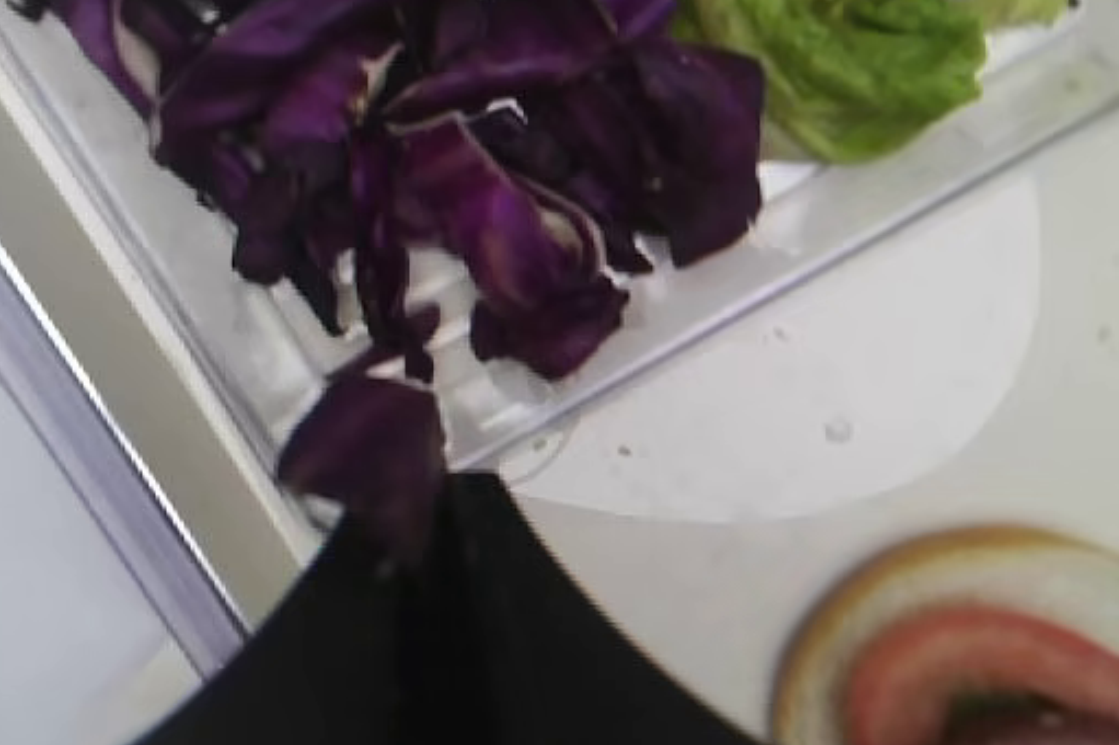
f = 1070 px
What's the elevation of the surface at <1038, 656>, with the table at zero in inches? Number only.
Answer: 1
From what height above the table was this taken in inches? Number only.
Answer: 9
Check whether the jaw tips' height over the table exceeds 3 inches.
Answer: Yes
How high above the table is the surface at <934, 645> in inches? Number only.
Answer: 1
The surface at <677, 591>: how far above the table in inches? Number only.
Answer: 0
